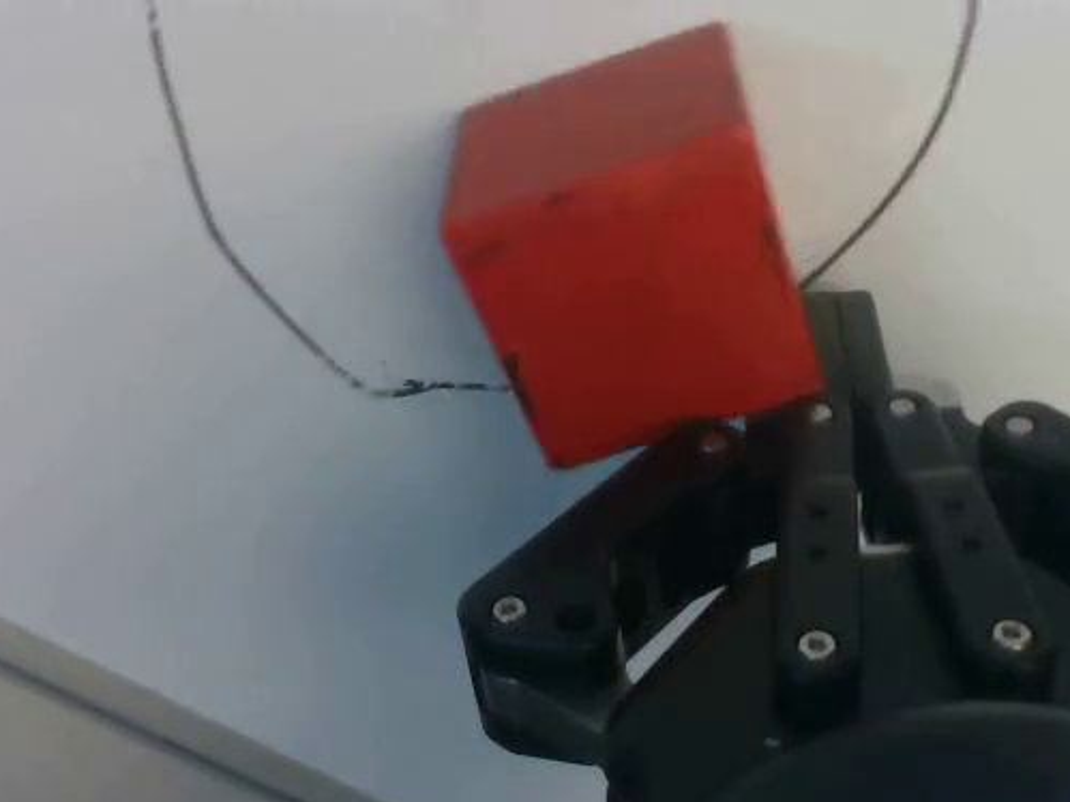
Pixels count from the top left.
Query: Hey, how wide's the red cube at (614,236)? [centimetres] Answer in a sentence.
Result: The true width of the red cube at (614,236) is 4.6 centimetres.
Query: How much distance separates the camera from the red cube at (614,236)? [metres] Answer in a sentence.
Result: From the lens, the red cube at (614,236) is about 0.188 metres away.
